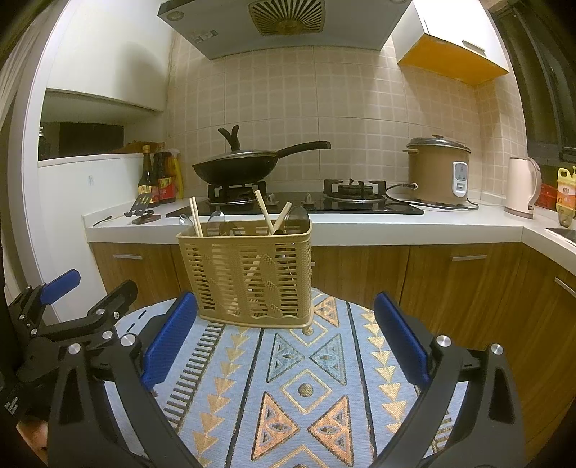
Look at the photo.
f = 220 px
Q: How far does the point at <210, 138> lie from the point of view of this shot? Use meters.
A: 1.001 m, roughly.
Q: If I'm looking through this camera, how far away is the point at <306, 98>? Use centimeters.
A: That's 90.1 cm.
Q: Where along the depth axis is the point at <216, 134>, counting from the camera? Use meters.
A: 0.992 m.
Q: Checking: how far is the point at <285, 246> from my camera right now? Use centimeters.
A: The point at <285, 246> sits about 26.4 cm away.
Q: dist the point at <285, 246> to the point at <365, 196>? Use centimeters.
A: Around 52.4 cm, point to point.
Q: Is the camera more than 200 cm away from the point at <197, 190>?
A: no
